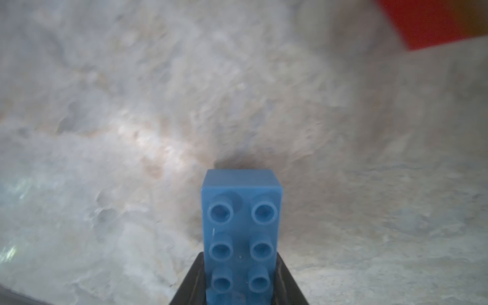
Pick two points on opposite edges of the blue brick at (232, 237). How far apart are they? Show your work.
True span: about 3.1 cm
Opposite edges: (203, 237), (277, 237)
Span in the image = 277 - 203 = 74 px
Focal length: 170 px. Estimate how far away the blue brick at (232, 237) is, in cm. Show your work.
Depth = focal length * true span / span in the image = 170 * 3.1 / 74 = 7.1 cm
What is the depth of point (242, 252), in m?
0.073
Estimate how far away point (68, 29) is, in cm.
6.8
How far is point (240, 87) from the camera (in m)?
0.077
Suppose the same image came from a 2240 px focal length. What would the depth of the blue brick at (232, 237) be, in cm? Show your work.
Depth = focal length * true span / span in the image = 2240 * 3.1 / 74 = 93.8 cm
